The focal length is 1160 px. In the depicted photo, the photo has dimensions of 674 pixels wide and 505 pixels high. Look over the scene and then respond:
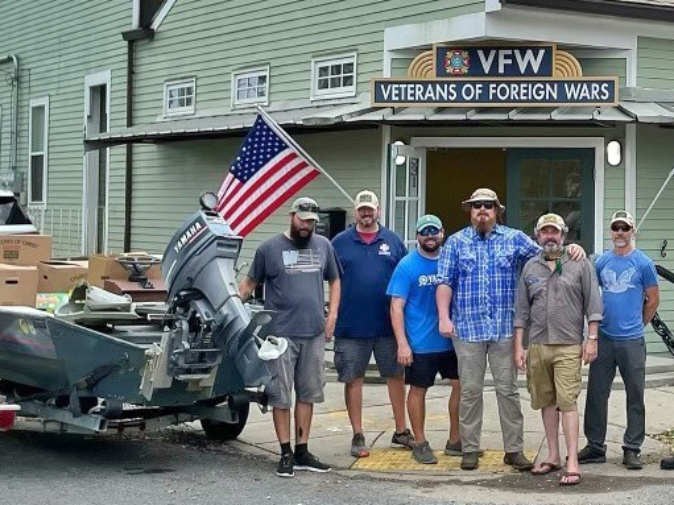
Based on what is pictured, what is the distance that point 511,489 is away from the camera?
25.6ft

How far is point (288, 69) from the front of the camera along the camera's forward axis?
15700 millimetres

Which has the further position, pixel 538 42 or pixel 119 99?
pixel 119 99

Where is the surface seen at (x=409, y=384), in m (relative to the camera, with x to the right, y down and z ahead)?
(0.54, 0.98, 8.68)

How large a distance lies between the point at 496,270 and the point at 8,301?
11.3ft

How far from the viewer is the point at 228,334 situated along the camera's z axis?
7661mm

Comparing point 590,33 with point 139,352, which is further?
point 590,33

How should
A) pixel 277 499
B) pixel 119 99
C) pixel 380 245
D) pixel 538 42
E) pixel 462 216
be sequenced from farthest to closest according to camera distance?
pixel 119 99 > pixel 462 216 > pixel 538 42 > pixel 380 245 > pixel 277 499

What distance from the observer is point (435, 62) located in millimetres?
13157

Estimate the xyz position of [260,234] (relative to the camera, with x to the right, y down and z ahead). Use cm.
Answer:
(-105, -25, 1604)

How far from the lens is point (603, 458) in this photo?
8581mm

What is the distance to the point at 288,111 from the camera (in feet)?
49.4

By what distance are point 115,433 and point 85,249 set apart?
38.7 ft

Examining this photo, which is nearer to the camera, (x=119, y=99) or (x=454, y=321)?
(x=454, y=321)

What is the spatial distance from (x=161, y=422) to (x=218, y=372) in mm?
583

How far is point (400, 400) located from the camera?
29.1ft

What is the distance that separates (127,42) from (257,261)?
38.9 ft

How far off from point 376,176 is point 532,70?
2267mm

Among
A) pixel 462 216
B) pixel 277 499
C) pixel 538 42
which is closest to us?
pixel 277 499

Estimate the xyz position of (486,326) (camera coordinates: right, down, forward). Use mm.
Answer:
(1056, 523, 8235)

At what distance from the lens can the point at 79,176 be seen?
21.1 m

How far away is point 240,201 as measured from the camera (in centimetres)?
1189

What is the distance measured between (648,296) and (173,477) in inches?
144
